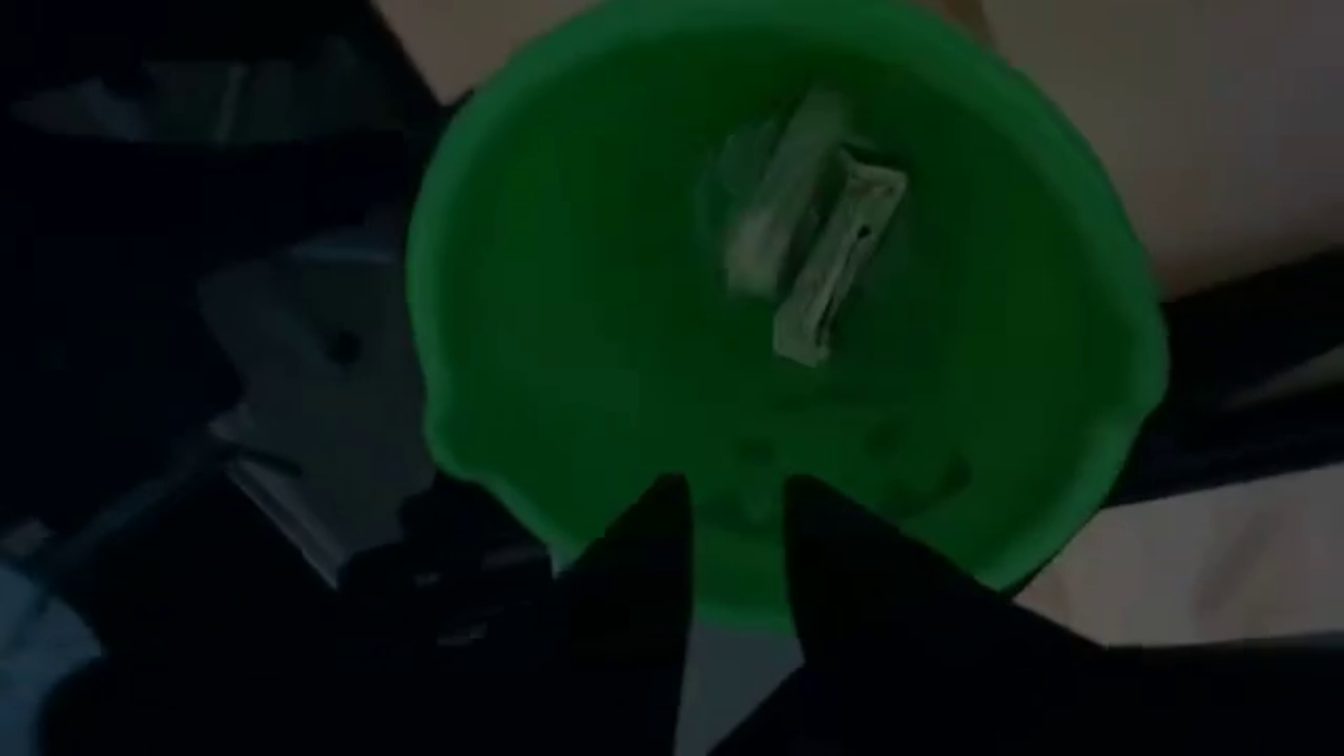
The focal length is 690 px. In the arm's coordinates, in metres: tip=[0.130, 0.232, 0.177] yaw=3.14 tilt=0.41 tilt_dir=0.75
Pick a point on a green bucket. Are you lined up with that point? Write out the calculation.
Green bucket: pixel (610, 316)
Where the gripper would land: (856, 158)
Offset right in the image ≈ -0.070 m
Offset up in the image ≈ -0.040 m
Image right, in the arm's axes = (cos(yaw), sin(yaw)) = (cos(3.14), sin(3.14)) = (-1.000, 0.002)
Image up, in the arm's axes = (-sin(yaw), cos(yaw)) = (-0.002, -1.000)
Move = offset right × image right + offset up × image up = -0.070 × (-1.000, 0.002) + (-0.040) × (-0.002, -1.000) = (0.070, 0.040) m
New position = tip + move = (0.130, 0.232) + (0.070, 0.040) = (0.200, 0.272) m
Length of the move = √(0.070² + 0.040²) = 0.081 m
Lined up (within 0.02 m)? 0.081 ≥ 0.02, so no
